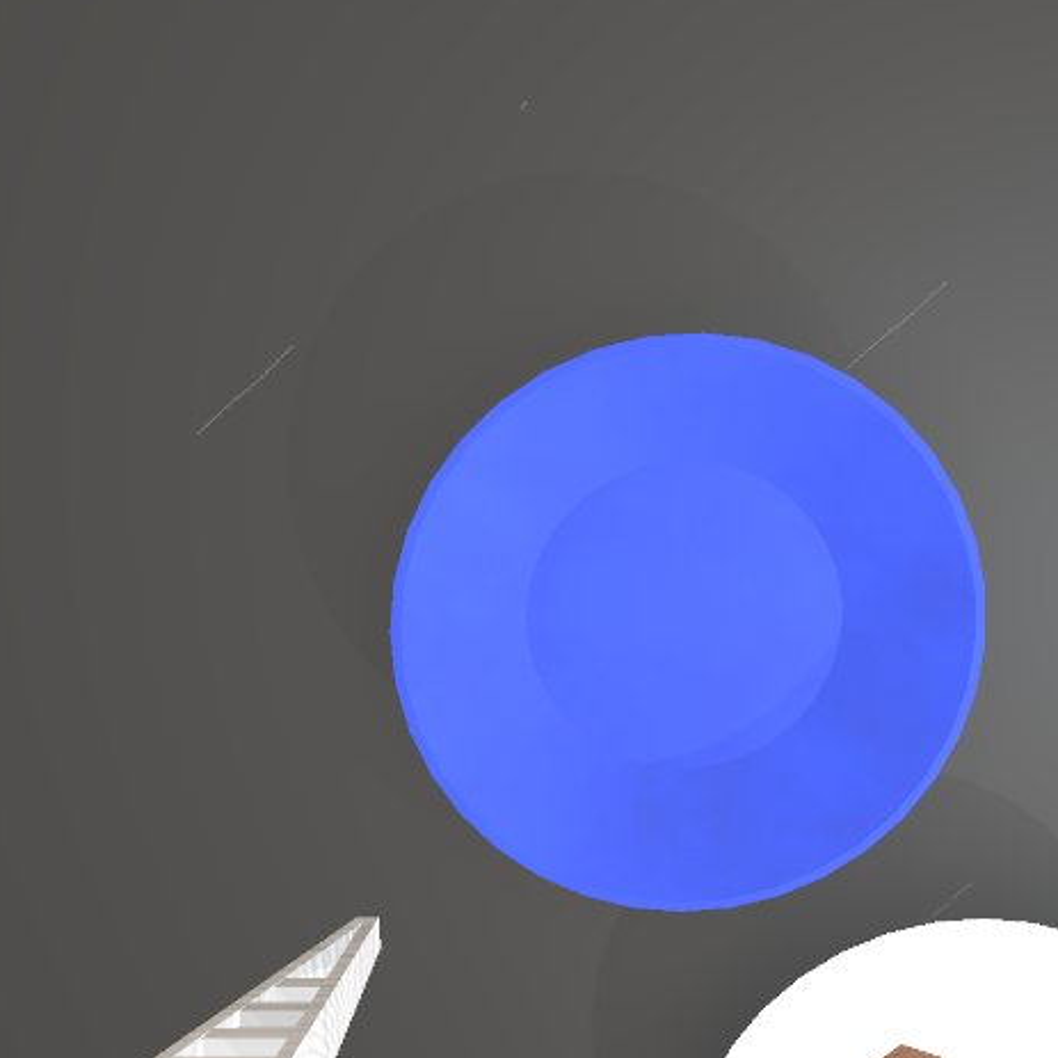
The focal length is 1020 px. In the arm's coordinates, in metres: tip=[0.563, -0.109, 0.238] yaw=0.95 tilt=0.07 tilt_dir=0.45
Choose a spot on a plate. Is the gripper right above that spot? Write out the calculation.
Plate: pixel (688, 622)
Going straight down, the gripper lands at: (652, 607)
Error right in the image ≈ 0.011 m
Error up in the image ≈ -0.005 m
Image right, in the arm's axes = (cos(yaw), sin(yaw)) = (cos(0.95), sin(0.95)) = (0.582, 0.813)
Image up, in the arm's axes = (-sin(yaw), cos(yaw)) = (-0.813, 0.582)
Move = error right × image right + error up × image up = 0.011 × (0.582, 0.813) + (-0.005) × (-0.813, 0.582) = (0.010, 0.006) m
Goal = tip + move = (0.563, -0.109) + (0.010, 0.006) = (0.573, -0.103) m
Distance to move = √(0.010² + 0.006²) = 0.012 m
Lined up (within 0.02 m)? 0.012 < 0.02, so yes
